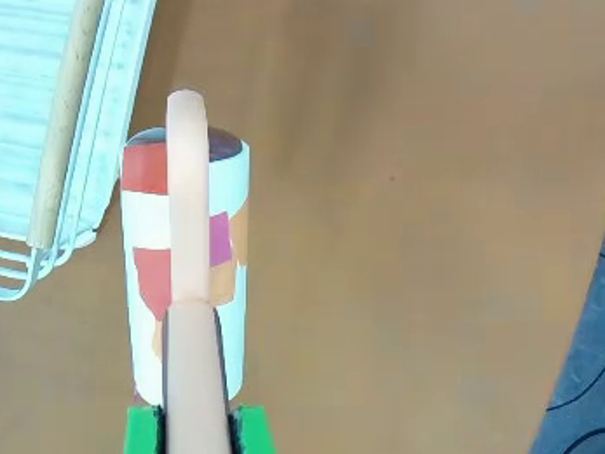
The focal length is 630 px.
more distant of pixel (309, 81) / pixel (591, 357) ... Pixel (591, 357).
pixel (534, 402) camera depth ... 49.7 cm.
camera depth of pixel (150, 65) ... 42.3 cm.
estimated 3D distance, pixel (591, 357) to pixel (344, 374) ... 116.5 cm.
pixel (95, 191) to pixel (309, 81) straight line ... 16.6 cm.
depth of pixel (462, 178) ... 46.2 cm.
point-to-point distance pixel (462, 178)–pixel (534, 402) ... 19.8 cm.
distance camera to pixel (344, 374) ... 47.3 cm.
